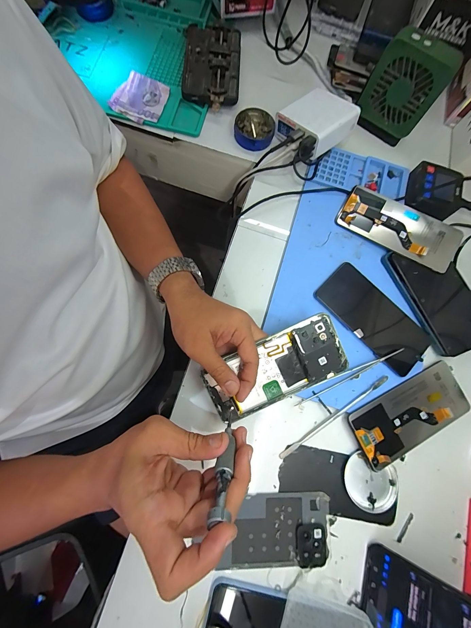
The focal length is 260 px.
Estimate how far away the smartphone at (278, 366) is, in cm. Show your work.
Edge pixels: (210, 398), (338, 339)
Physical size across the line of sight ~ 16.3 cm
Size in the image = sqrt((338 - 210)**2 + (398 - 339)**2) = 141 px
Depth = focal length * physical size / size in the image = 260 * 16.3 / 141 = 30.1 cm
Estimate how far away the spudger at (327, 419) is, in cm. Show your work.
Edge pixels: (279, 457), (387, 376)
Physical size across the line of sight ~ 16.8 cm
Size in the image = sqrt((387 - 279)**2 + (457 - 376)**2) = 135 px
Depth = focal length * physical size / size in the image = 260 * 16.8 / 135 = 32.4 cm
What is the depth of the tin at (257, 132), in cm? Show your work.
Edge pixels: (254, 107), (254, 151)
Physical size across the line of sight ~ 6.8 cm
Size in the image = 151 - 107 = 44 px
Depth = focal length * physical size / size in the image = 260 * 6.8 / 44 = 40.2 cm
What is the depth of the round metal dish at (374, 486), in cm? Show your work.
Edge pixels: (361, 451), (361, 509)
Physical size across the line of sight ~ 7.1 cm
Size in the image = 509 - 451 = 58 px
Depth = focal length * physical size / size in the image = 260 * 7.1 / 58 = 31.8 cm
